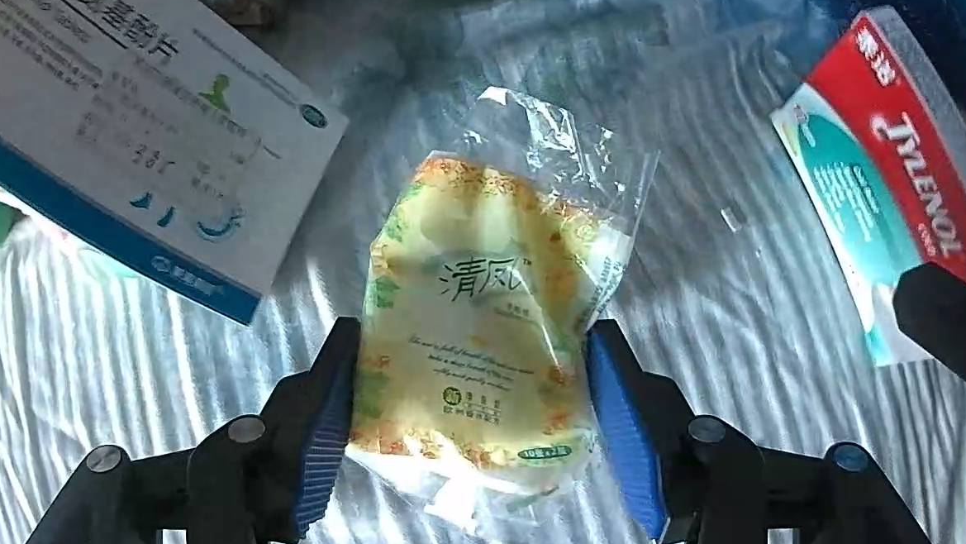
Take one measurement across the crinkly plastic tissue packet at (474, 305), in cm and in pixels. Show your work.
Real size ≈ 4.6 cm
Edge pixels: (366, 281), (586, 331)
Size in pixels = √((586 - 366)² + (331 - 281)²) = 226 px
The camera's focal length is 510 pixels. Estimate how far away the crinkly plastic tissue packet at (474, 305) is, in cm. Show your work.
Distance from the camera = focal length · real size / size in pixels = 510 · 4.6 / 226 = 10.4 cm
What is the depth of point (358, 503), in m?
0.170
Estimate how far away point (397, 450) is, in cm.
8.7
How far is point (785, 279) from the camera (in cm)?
20.6
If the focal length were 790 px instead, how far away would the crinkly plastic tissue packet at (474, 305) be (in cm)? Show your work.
Distance from the camera = focal length · real size / size in pixels = 790 · 4.6 / 226 = 16.1 cm
